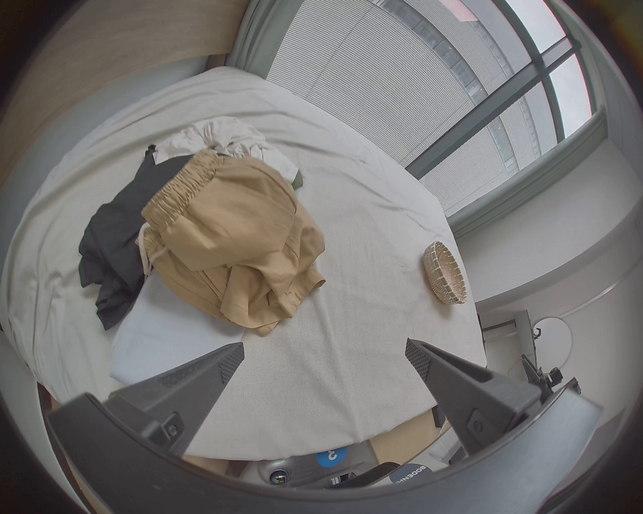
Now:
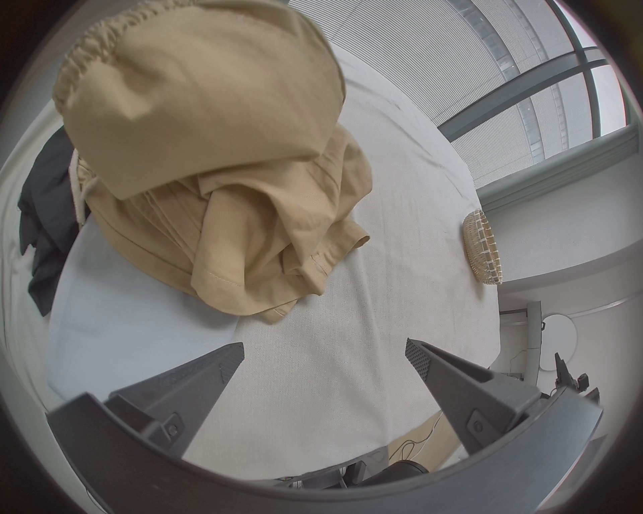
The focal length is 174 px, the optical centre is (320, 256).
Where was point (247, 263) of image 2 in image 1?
[250, 299]
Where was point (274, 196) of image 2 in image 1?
[261, 270]
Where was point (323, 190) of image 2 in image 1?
[289, 258]
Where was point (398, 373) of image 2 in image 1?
[358, 377]
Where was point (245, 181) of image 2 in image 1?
[248, 264]
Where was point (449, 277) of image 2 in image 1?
[407, 302]
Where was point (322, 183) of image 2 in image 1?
[288, 254]
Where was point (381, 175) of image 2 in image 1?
[340, 231]
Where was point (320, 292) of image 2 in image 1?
[292, 316]
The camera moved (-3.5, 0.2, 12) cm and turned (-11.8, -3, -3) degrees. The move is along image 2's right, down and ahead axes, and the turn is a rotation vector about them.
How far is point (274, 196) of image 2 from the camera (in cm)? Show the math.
Match in image 1: (261, 270)
Lens distortion: small
Corrected for the turn = (261, 270) rotated by (11.8, 3, 3) degrees = (271, 231)
Parallax in y = 231 − 196 = 35 px
Pixels from centre = 231 − 256 = -25 px
Depth = (focal length × move down − pixels from centre × move ahead) ÷ parallax = (174 × 0.2 − (-25) × 12) ÷ 35 = (34.8 − (-300)) ÷ 35 = 334.8 ÷ 35 = 9.6 cm
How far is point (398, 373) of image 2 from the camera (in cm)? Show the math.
Match in image 1: (358, 377)
Lens distortion: too large to triangulate
Depth by eye ≈ 21.8 cm
